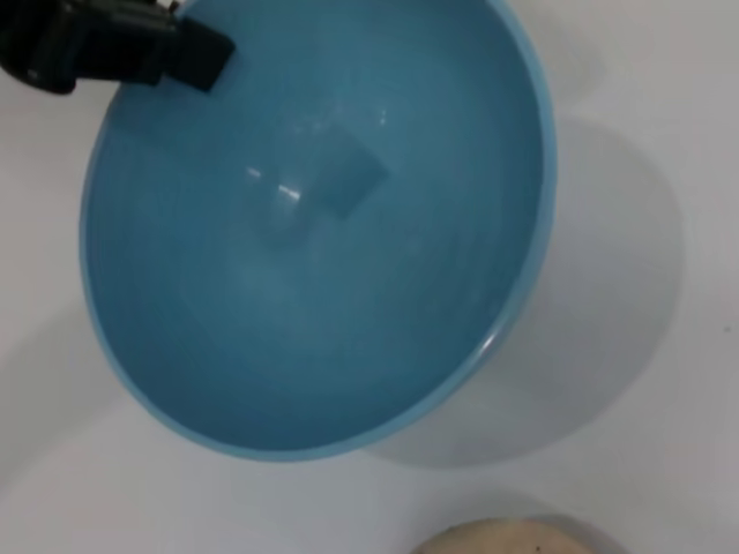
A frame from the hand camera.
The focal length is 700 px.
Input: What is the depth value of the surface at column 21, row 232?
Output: 0.375 metres.
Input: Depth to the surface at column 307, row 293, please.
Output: 0.264 metres.
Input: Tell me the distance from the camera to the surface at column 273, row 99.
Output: 0.259 metres.
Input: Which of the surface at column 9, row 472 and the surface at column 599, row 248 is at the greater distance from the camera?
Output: The surface at column 9, row 472.
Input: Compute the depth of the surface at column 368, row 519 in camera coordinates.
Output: 0.265 metres.
